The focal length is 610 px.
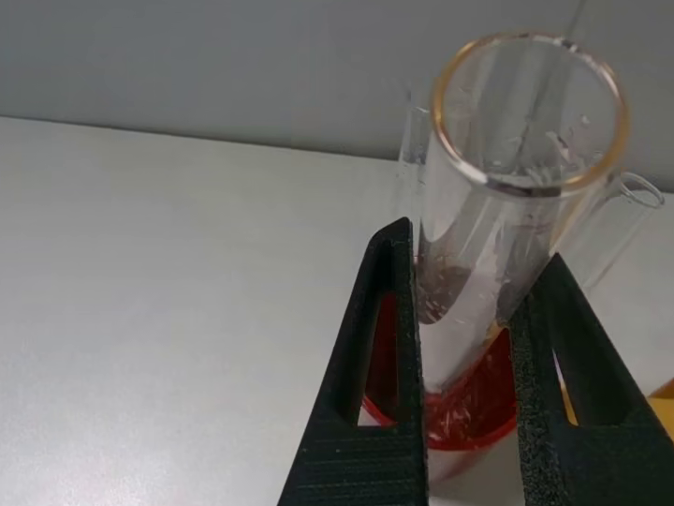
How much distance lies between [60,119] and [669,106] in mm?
392

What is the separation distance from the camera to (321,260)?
369 mm

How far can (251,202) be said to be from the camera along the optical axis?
1.286ft

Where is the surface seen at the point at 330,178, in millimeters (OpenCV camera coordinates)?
(-3, -49, 402)

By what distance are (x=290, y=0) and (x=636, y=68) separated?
196 millimetres

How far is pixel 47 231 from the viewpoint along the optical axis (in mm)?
378

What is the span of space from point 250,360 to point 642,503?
11.13 inches

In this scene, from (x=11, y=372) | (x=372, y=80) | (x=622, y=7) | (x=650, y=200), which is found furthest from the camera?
(x=650, y=200)

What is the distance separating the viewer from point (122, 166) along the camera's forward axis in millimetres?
406

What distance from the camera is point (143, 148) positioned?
41.4 centimetres

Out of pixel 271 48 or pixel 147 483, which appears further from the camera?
pixel 271 48

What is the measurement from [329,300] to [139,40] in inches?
7.24

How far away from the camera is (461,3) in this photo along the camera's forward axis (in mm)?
311

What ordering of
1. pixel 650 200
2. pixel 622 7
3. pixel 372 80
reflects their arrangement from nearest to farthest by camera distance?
pixel 622 7, pixel 372 80, pixel 650 200

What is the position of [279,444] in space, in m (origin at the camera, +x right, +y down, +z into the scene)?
(-0.028, 0.098, 0.312)

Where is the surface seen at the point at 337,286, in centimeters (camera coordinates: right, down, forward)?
(0.1, 2.0, 36.0)

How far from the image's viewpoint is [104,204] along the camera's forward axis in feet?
1.278

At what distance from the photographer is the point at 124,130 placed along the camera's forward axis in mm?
422

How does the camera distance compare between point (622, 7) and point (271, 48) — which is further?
point (271, 48)

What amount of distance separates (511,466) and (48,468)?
22.9 cm

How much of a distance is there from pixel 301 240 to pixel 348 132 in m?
0.081

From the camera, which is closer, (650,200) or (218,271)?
(218,271)

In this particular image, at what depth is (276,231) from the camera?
38.0cm
